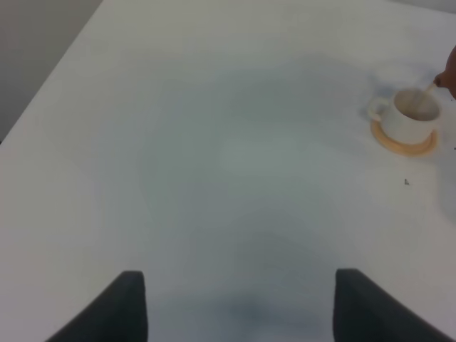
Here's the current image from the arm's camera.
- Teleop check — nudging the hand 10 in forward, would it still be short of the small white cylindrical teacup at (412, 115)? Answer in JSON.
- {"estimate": true}
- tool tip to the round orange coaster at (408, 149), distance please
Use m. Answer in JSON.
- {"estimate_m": 0.407}
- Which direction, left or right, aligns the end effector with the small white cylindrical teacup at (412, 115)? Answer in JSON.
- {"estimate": "right"}
